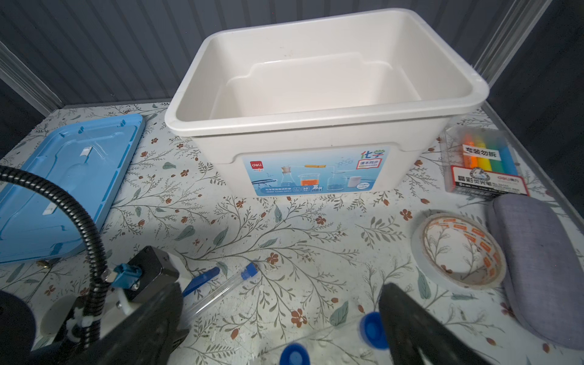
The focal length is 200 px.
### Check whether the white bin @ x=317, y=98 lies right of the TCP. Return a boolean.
True

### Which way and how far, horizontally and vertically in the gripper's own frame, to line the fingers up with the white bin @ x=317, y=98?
Move the gripper 78 mm right and 36 mm up.

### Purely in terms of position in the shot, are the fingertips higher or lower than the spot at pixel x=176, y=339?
The fingertips are higher in the shot.

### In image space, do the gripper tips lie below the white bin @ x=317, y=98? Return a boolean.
True.

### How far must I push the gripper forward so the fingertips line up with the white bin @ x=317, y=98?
Still 373 mm.

